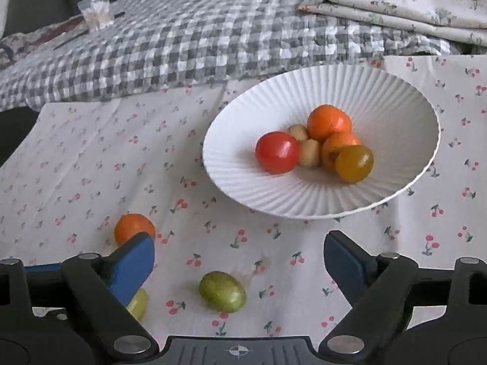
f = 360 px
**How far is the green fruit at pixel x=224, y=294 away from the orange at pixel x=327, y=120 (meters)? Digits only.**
0.180

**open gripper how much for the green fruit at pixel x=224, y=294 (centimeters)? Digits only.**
3.5

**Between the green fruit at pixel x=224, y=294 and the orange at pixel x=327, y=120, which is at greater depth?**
orange

